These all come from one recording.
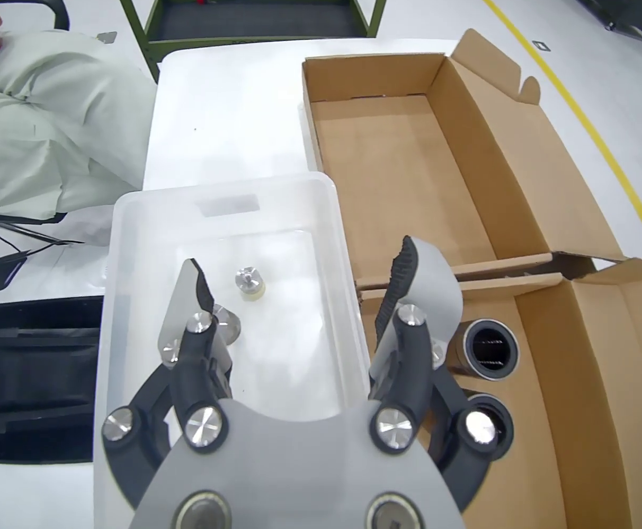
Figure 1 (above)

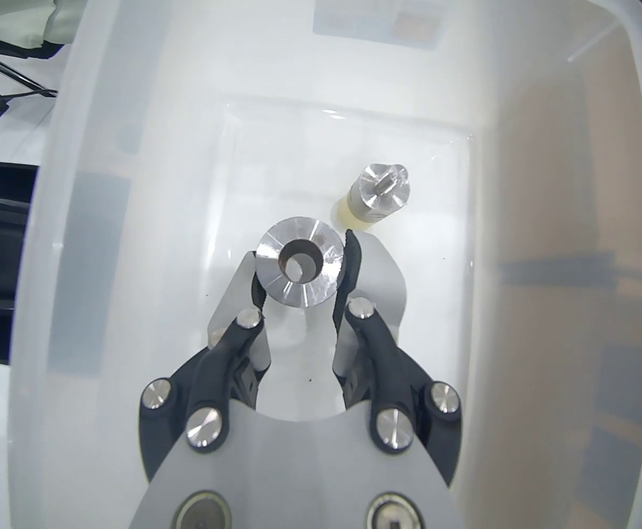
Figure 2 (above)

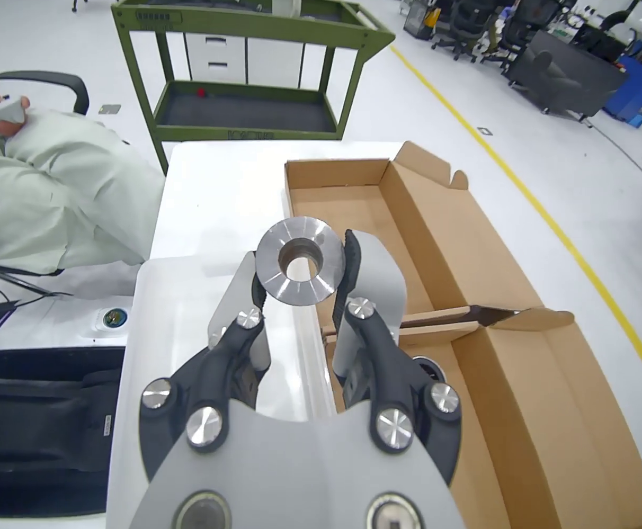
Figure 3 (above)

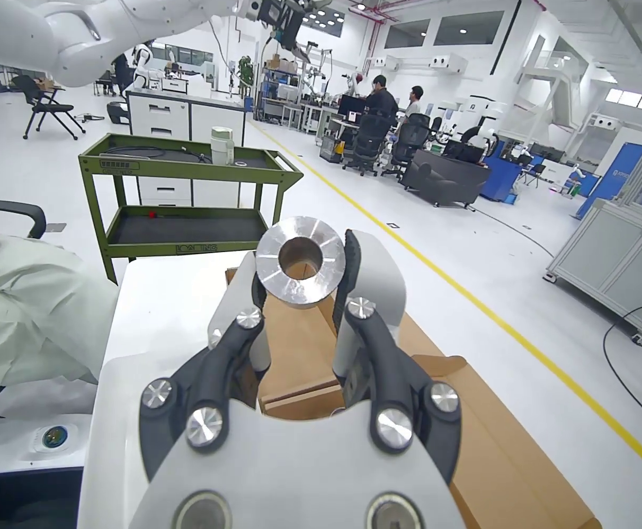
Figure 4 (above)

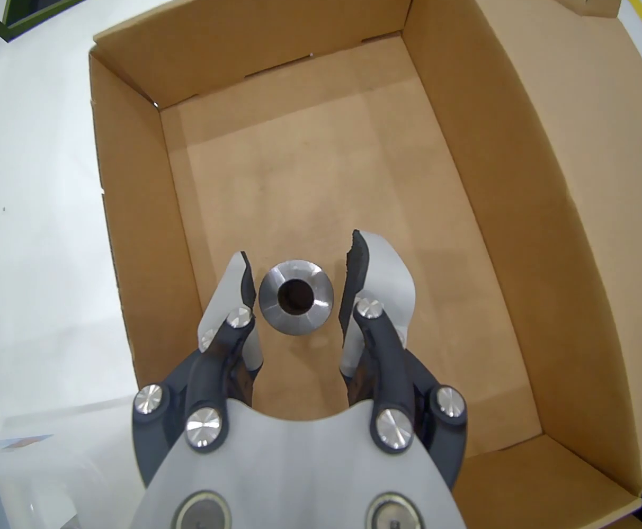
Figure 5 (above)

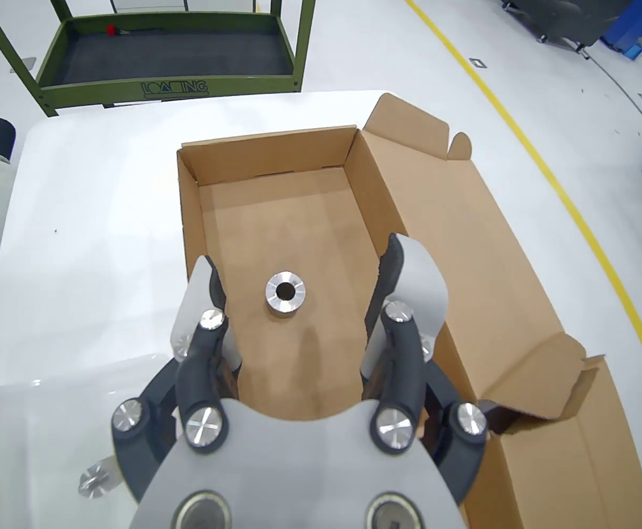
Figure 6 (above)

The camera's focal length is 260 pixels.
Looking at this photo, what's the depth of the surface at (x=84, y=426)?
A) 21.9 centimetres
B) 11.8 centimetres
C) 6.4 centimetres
A
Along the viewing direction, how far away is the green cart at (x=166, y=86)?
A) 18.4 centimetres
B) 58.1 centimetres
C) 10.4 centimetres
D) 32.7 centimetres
B
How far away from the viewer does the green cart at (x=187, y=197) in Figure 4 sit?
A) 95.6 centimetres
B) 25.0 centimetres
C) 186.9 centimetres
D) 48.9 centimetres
C
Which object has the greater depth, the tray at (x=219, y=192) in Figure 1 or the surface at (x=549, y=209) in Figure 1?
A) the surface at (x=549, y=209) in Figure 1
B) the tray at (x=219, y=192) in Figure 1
A
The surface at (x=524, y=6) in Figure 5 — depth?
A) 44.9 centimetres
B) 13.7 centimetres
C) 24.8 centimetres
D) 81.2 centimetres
B
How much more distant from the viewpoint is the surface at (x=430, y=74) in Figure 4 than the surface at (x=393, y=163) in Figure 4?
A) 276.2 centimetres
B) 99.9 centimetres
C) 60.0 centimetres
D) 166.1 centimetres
D
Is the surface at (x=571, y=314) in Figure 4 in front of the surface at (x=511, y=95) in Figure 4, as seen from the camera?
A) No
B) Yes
B
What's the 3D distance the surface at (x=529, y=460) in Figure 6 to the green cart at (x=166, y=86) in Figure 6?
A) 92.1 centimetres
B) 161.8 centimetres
A
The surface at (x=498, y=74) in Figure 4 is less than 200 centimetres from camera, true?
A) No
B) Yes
A
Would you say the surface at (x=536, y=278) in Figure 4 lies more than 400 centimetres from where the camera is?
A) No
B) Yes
A
